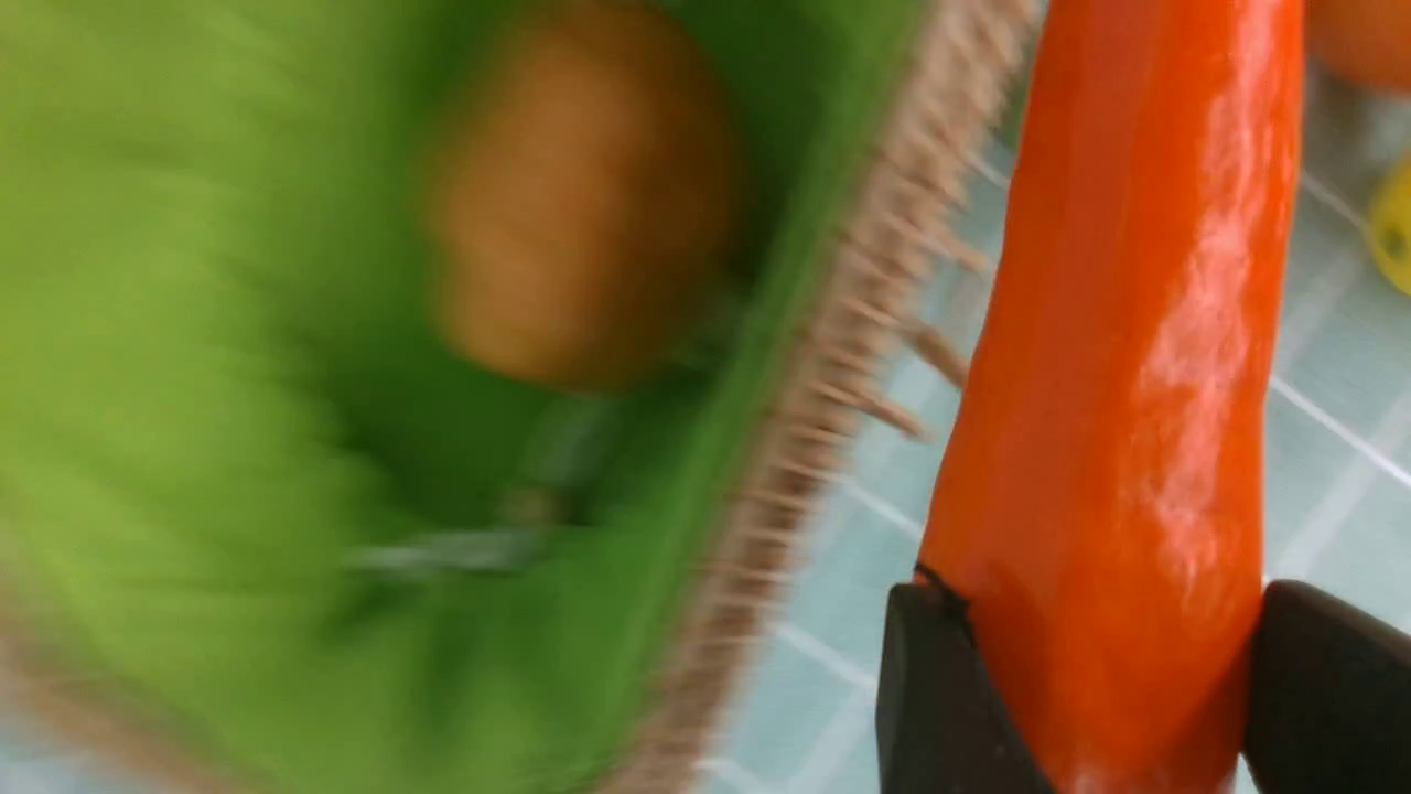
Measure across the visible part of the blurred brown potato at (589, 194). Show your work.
Actual span ≈ 7.1 cm
Edges: (450, 144), (728, 245)
Apparent span = √((728 − 450)² + (245 − 144)²) = 296 px
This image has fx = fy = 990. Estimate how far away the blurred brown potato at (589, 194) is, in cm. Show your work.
Depth = focal length × actual span ÷ apparent span = 990 × 7.1 ÷ 296 = 23.7 cm
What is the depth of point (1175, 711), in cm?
10.6
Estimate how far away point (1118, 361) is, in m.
0.103
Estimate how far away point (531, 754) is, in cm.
19.8
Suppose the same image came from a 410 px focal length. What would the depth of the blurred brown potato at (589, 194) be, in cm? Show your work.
Depth = focal length × actual span ÷ apparent span = 410 × 7.1 ÷ 296 = 9.8 cm
